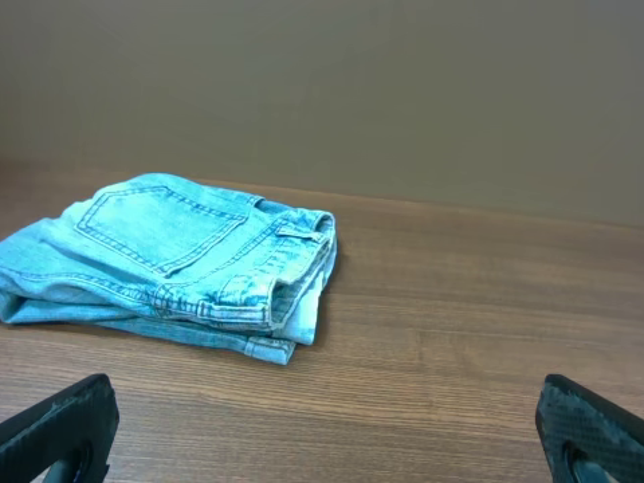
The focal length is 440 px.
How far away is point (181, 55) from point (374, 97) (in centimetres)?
24.9

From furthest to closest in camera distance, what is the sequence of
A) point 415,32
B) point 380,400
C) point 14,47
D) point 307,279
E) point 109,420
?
point 14,47 → point 415,32 → point 307,279 → point 380,400 → point 109,420

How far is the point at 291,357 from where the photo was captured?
341 mm

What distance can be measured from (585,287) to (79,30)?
0.67 m

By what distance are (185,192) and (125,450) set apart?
28.5 centimetres

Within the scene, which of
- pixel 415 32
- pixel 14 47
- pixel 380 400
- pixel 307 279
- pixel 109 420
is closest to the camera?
pixel 109 420

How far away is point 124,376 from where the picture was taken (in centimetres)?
31.1

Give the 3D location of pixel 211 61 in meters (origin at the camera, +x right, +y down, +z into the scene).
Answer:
(-0.139, -0.228, 0.551)

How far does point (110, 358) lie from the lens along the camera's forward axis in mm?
323

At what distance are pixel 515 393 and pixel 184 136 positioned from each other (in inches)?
19.99

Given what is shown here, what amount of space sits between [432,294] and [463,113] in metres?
0.26

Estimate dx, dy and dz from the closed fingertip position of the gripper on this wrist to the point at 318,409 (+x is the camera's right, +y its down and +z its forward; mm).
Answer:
(-3, 82, 205)

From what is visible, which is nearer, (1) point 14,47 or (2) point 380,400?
(2) point 380,400

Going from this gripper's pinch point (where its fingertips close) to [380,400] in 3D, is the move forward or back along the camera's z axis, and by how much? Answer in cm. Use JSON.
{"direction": "forward", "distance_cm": 21.6}

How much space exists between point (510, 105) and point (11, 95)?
0.66 m

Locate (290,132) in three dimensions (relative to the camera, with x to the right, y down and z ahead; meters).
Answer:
(-0.042, -0.147, 0.588)

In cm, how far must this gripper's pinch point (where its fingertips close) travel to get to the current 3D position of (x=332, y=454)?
20.3

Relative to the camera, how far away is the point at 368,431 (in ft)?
0.95

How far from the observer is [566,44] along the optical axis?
510mm

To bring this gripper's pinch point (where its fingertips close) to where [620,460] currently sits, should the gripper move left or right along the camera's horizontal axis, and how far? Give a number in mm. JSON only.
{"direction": "right", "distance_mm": 47}

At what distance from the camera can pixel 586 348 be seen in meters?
0.38

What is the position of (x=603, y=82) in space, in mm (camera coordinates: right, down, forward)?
(348, -197, 527)

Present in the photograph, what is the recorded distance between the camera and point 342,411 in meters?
0.30

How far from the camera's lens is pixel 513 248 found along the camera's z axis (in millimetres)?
529

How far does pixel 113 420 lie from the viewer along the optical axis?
0.314 ft

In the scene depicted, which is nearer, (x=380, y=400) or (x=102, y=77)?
(x=380, y=400)

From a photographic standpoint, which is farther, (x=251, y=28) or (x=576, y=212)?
(x=576, y=212)
